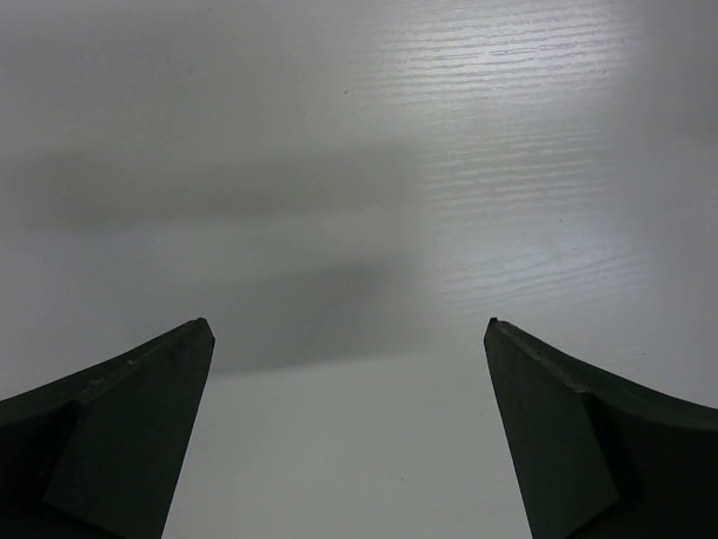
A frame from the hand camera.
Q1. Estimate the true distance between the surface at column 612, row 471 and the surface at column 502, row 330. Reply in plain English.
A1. I'd say 6.2 cm.

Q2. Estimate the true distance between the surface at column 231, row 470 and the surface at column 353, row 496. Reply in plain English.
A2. I'd say 7.1 cm.

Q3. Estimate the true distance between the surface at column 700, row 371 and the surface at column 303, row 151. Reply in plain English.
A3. I'd say 23.5 cm.

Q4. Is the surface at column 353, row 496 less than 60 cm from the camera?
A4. yep

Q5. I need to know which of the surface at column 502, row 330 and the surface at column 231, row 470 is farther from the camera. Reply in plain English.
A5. The surface at column 231, row 470 is farther.

